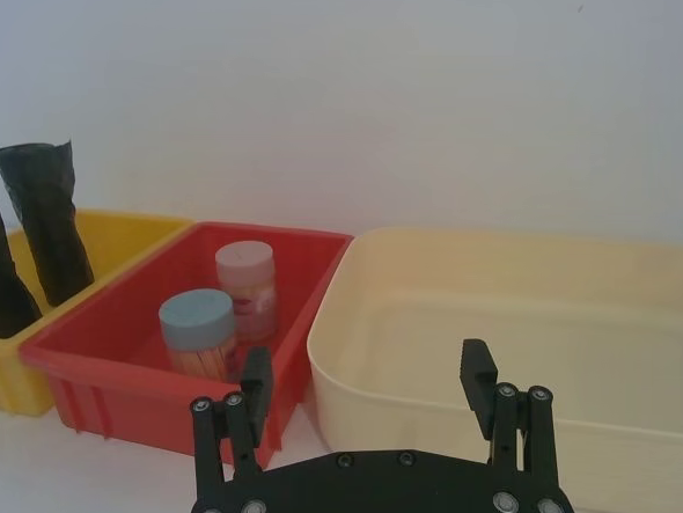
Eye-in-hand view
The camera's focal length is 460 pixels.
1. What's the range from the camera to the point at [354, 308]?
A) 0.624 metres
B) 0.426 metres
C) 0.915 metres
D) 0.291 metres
B) 0.426 metres
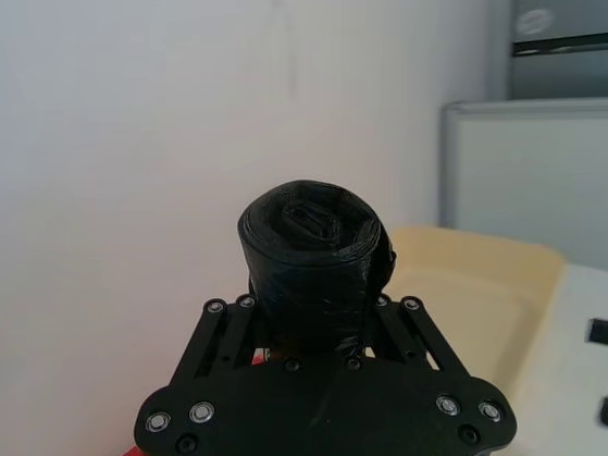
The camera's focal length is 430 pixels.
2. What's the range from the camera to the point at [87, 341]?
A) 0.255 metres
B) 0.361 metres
B) 0.361 metres
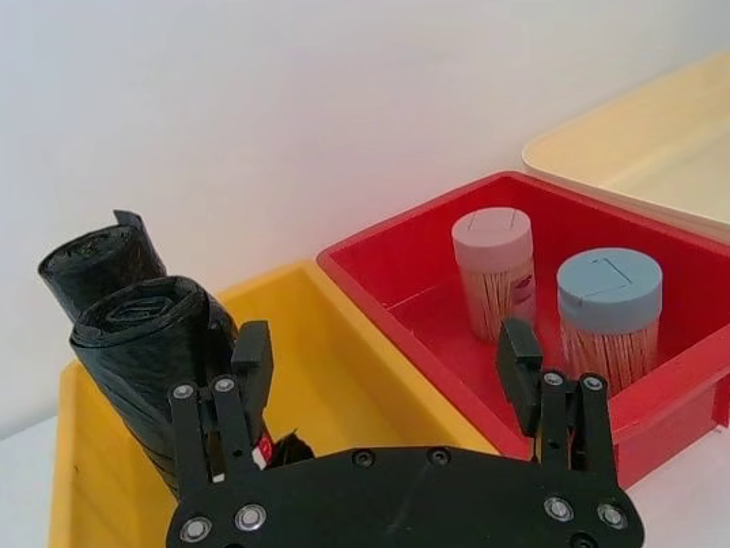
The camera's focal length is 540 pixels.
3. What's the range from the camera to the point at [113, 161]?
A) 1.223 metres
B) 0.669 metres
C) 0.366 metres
C) 0.366 metres
